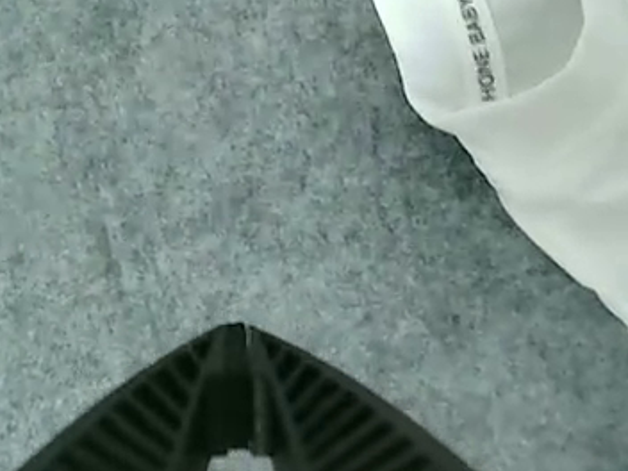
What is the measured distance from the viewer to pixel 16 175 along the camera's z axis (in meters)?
0.233

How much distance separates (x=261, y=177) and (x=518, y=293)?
7.4 cm

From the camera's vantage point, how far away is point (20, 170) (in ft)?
0.762

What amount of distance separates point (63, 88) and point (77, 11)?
0.022 metres

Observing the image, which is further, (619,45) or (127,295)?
(127,295)

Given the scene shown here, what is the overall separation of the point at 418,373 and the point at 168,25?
0.384 feet

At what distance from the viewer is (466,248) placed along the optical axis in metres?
0.210

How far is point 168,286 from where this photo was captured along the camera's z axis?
225 millimetres

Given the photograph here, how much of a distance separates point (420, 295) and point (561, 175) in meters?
0.047

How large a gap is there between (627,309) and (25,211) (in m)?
0.166

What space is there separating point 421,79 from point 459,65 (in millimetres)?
10

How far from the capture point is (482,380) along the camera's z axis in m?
0.210

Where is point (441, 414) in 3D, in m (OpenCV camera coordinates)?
(0.033, 0.046, 0.212)

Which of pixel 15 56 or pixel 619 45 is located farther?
pixel 15 56

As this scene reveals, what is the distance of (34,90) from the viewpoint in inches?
9.07

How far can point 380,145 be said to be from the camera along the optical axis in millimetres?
214

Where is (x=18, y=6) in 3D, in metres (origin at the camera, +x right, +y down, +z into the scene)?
(-0.086, -0.067, 0.231)

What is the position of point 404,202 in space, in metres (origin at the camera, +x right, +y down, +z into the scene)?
(0.024, -0.009, 0.213)

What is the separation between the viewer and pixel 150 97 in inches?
8.83

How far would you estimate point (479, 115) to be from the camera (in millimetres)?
206
